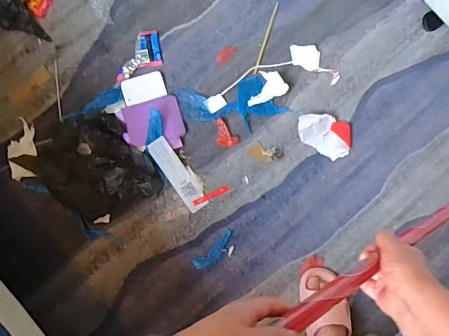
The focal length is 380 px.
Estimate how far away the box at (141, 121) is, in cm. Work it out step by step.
Edges: (119, 118), (183, 118)
True size ≈ 14.8 cm
Apparent size = 183 - 119 = 64 px
Depth = focal length · true size / apparent size = 380 · 14.8 / 64 = 87.9 cm
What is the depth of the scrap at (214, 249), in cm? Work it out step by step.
Edges: (192, 263), (232, 232)
True size ≈ 11.7 cm
Apparent size = √((232 - 192)² + (263 - 232)²) = 51 px
Depth = focal length · true size / apparent size = 380 · 11.7 / 51 = 87.2 cm
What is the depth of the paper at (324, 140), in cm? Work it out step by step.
Edges: (298, 134), (351, 134)
True size ≈ 12.4 cm
Apparent size = 351 - 298 = 53 px
Depth = focal length · true size / apparent size = 380 · 12.4 / 53 = 88.9 cm
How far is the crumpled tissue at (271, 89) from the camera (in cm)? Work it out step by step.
Edges: (248, 105), (288, 85)
True size ≈ 10.7 cm
Apparent size = √((288 - 248)² + (105 - 85)²) = 45 px
Depth = focal length · true size / apparent size = 380 · 10.7 / 45 = 90.4 cm
